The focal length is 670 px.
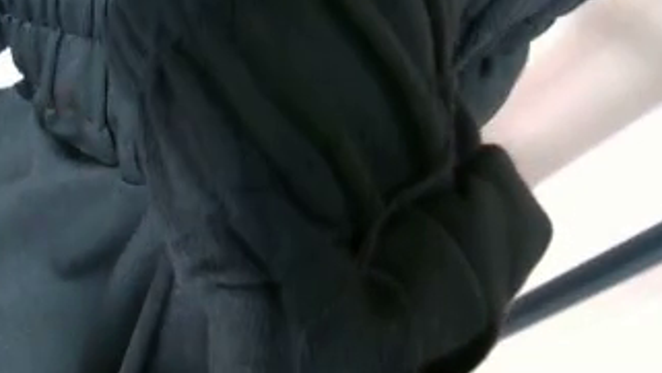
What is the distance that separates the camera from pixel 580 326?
70.6cm

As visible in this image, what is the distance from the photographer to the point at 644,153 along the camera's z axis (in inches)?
23.07

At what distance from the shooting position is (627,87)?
0.589 meters

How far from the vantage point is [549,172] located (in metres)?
0.637

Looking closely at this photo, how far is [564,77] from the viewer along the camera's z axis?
631mm

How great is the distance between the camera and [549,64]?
2.105 ft

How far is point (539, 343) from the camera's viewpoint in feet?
2.418

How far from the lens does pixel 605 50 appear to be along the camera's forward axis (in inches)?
23.84
